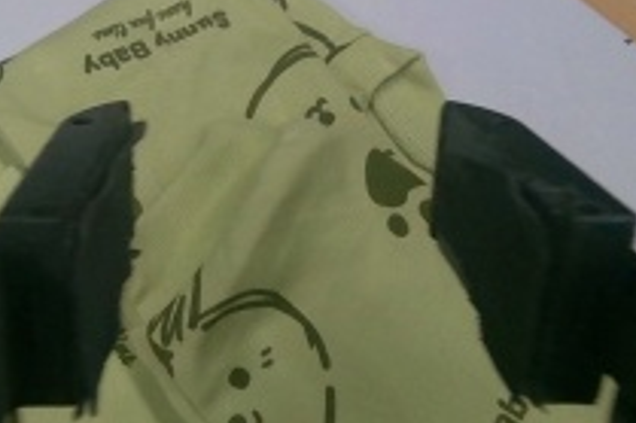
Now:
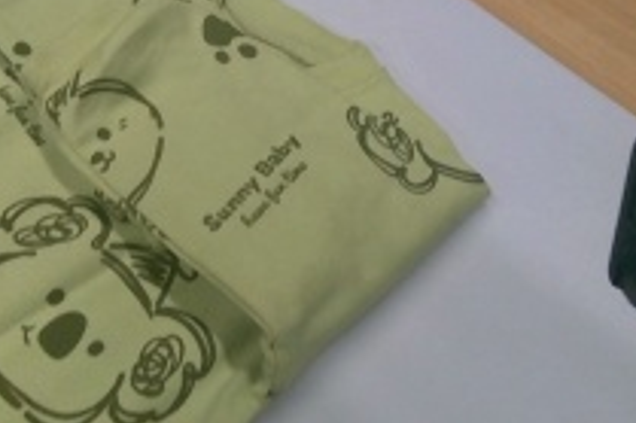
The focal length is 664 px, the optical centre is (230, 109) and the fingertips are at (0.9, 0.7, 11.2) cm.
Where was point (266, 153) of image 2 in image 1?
[491, 413]
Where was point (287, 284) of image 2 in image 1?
out of view
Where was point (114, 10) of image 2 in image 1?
[230, 144]
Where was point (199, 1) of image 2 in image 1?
[345, 116]
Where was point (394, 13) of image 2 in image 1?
[606, 121]
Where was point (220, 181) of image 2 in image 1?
out of view
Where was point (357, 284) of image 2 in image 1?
out of view
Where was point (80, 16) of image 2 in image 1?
[179, 153]
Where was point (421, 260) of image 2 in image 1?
out of view
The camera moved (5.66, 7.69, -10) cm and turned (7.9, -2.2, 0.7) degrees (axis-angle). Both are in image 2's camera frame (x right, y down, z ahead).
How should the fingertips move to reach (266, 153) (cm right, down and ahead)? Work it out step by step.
Same point in image 1: (491, 413)
Lens distortion: small
Corrected for the turn = (491, 413) rotated by (-7.9, 2.2, -0.7) degrees = (548, 535)
Shift in y = 535 − 153 = 382 px
Pixels from centre = 535 − 109 = 426 px
Depth = (focal length × move down − pixels from centre × move ahead) / shift = (664 × 7.69 − 426 × (-10)) / 382 = (5106.16 − (-4260)) / 382 = 9366.16 / 382 = 24.5 cm
Right of the camera = (x − centre x) × depth / focal length = (266 − 230) × 24.5 / 664 = 1.3 cm
Down from the camera = (y − centre y) × depth / focal length = (153 − 109) × 24.5 / 664 = 1.6 cm
Offset = (right, down, depth) − fingertips = (1.3, 1.6, 24.5) − (0.9, 0.7, 11.2) = (0.4, 0.9, 13.3) cm
Between the fingers? no
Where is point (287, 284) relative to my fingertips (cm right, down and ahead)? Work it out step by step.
Same point in image 1: out of view, so can't triangulate
Depth by eye ≈ 21.3 cm
Right of the camera = (x − centre x) × depth / focal length = (287 − 230) × 21.3 / 664 = 1.8 cm
Down from the camera = (y − centre y) × depth / focal length = (284 − 109) × 21.3 / 664 = 5.6 cm
Offset = (right, down, depth) − fingertips = (1.8, 5.6, 21.3) − (0.9, 0.7, 11.2) = (0.9, 4.9, 10.1) cm
Between the fingers? no
